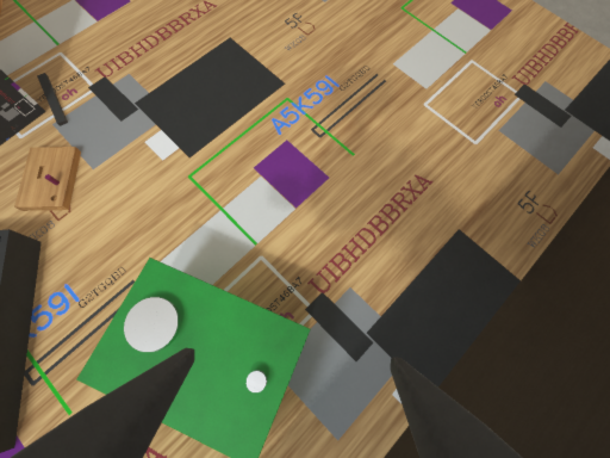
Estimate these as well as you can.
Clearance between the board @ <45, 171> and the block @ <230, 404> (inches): 5.6 inches
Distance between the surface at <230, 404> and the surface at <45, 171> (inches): 12.4 inches
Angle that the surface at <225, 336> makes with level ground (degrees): 0°
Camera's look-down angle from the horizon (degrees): 71°
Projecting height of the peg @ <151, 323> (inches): 0.3 inches
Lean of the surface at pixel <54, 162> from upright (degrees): 90°
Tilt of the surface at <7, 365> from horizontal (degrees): 90°
